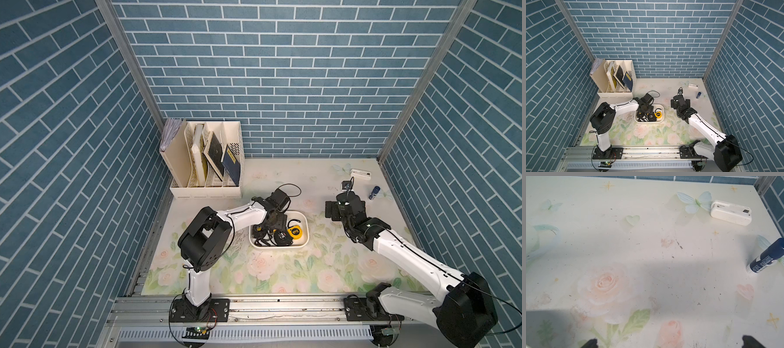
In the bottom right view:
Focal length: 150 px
* **the blue tube at (768, 256) ahead of fingertips along the tool axis:** 18.6 cm
* **the blue tube at (768, 256) side-to-side offset from the fingertips:** 18.7 cm right
